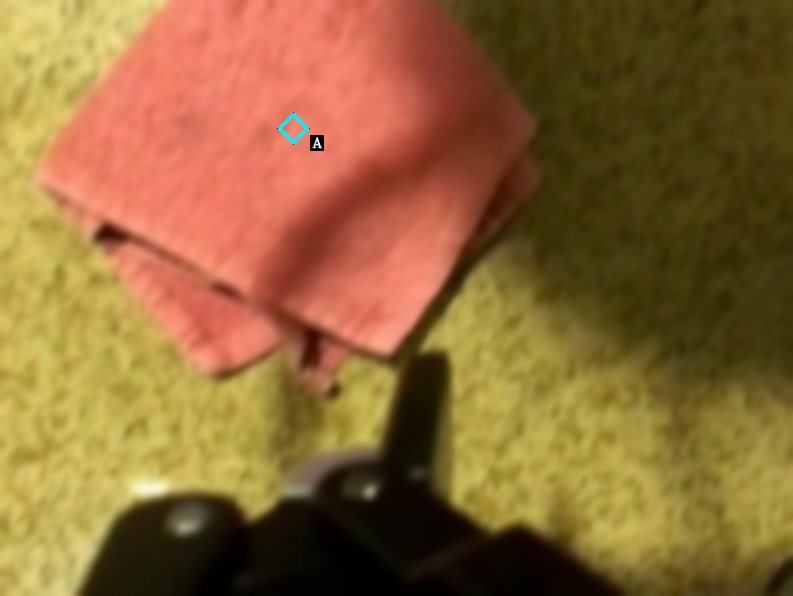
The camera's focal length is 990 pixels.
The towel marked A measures 15.6cm across.
